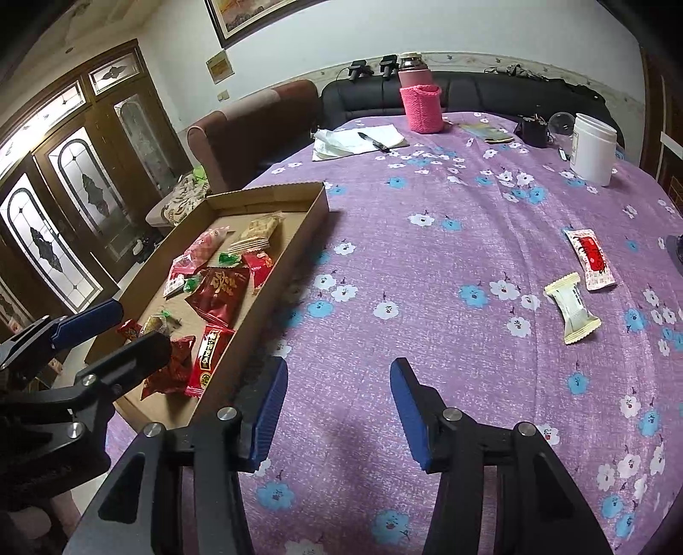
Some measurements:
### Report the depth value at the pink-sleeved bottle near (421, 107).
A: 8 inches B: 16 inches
B

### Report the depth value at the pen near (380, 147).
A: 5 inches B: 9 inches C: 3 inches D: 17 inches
D

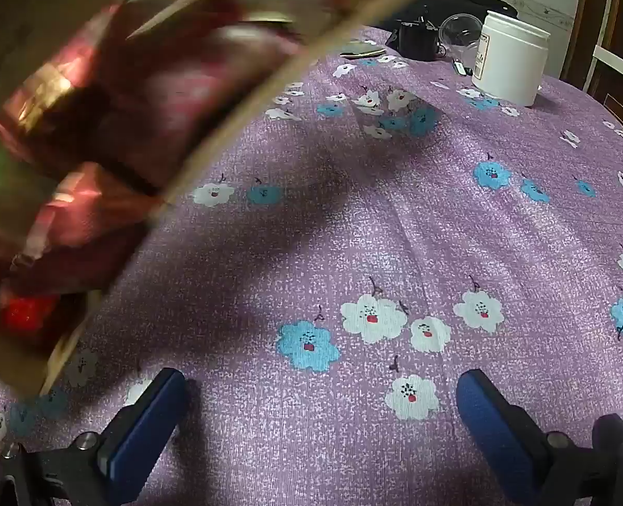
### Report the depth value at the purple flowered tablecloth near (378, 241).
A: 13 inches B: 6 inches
B

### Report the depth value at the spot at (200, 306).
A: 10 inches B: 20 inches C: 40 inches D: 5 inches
D

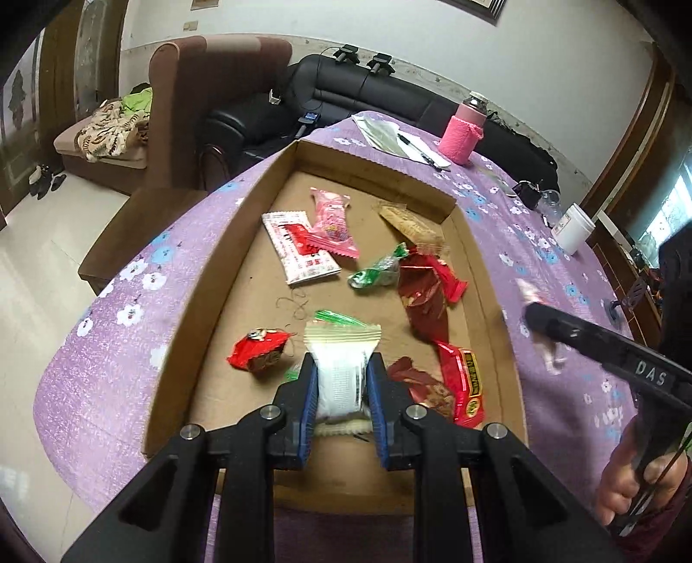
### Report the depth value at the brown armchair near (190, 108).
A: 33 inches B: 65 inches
A

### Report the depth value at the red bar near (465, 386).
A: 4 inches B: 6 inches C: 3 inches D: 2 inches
B

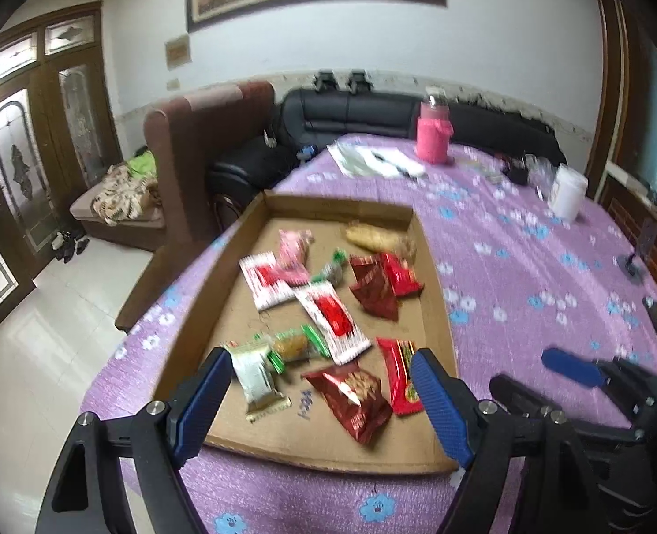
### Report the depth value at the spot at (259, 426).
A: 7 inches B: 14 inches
A

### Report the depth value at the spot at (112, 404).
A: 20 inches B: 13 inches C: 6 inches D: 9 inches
C

